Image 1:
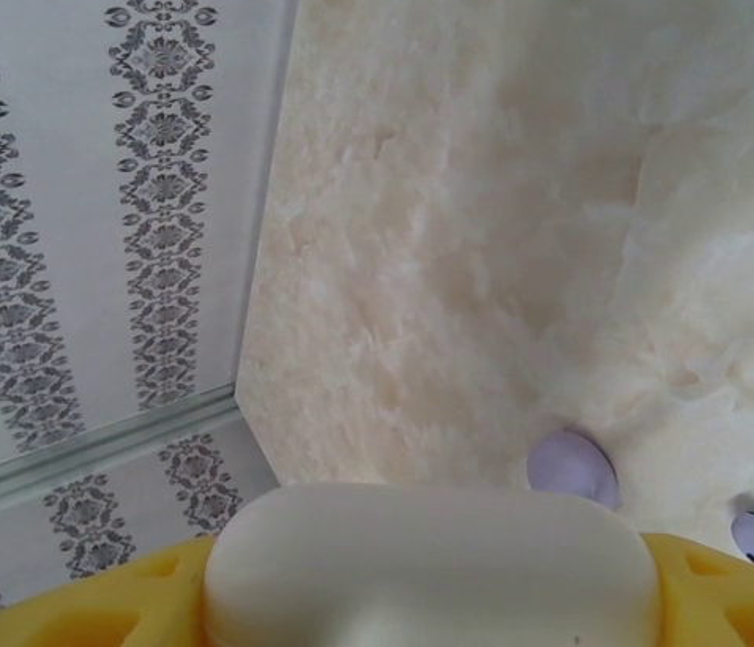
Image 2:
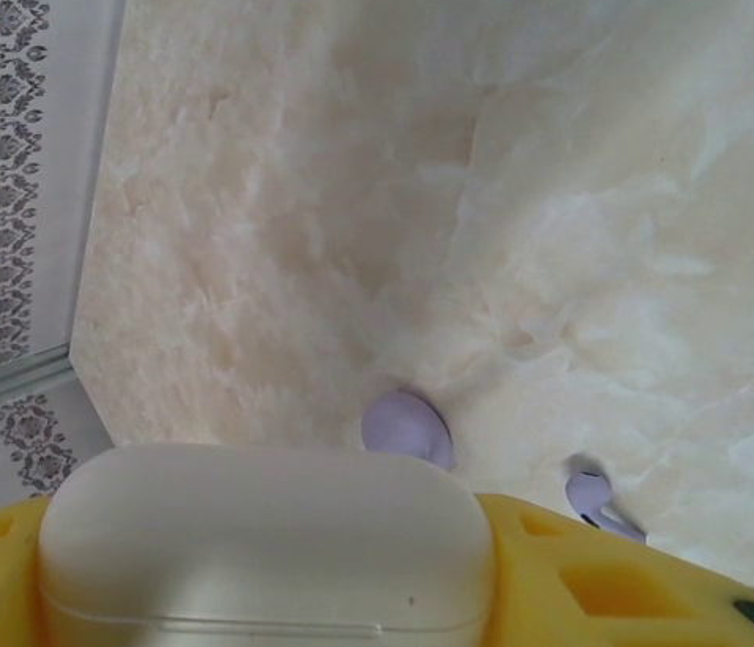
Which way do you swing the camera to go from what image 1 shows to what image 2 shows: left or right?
right
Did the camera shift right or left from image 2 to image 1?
left
